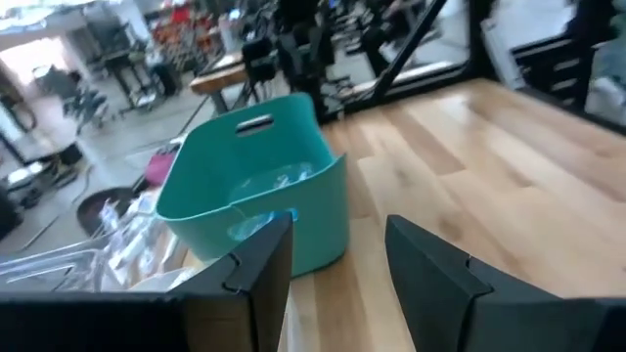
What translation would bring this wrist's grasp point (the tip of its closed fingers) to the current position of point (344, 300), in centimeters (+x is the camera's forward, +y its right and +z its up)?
(19.2, 1.8, -9.7)

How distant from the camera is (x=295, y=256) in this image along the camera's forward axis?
1.046ft

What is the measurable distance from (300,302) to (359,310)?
0.06 m

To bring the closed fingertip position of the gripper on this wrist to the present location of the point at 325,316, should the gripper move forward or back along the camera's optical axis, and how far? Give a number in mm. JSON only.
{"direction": "forward", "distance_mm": 183}

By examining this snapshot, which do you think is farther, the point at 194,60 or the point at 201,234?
the point at 194,60

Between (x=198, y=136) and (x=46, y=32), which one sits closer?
(x=198, y=136)

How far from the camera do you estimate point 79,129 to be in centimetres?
482.3

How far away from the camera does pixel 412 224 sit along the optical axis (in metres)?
0.10

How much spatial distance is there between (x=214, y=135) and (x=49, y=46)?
526.7 cm

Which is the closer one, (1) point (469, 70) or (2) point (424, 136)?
(2) point (424, 136)

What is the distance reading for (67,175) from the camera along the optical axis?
3570 millimetres

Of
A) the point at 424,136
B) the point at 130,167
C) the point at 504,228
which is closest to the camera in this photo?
the point at 504,228

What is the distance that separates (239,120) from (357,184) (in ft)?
0.70

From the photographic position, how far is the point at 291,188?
0.27 m

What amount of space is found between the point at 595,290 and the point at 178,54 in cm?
518.6

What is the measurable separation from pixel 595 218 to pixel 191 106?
484.6 cm

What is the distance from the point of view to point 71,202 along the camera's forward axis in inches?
115.03

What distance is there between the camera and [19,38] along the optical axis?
12.901 ft

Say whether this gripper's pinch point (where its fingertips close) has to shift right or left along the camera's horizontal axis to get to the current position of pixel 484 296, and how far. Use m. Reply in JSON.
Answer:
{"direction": "right", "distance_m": 0.020}

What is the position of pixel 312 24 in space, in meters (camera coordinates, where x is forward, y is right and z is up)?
(0.482, -0.004, 0.236)

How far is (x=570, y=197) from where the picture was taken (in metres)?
0.34

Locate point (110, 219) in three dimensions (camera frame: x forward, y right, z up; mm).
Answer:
(501, -327, -65)

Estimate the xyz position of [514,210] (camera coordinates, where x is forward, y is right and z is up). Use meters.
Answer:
(0.341, 0.216, -0.035)

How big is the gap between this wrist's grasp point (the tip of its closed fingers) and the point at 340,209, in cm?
20.4

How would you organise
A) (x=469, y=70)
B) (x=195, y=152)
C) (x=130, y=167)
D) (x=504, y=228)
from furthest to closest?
(x=130, y=167) → (x=469, y=70) → (x=195, y=152) → (x=504, y=228)

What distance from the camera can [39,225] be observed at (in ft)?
8.88

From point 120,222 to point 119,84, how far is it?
5.04m
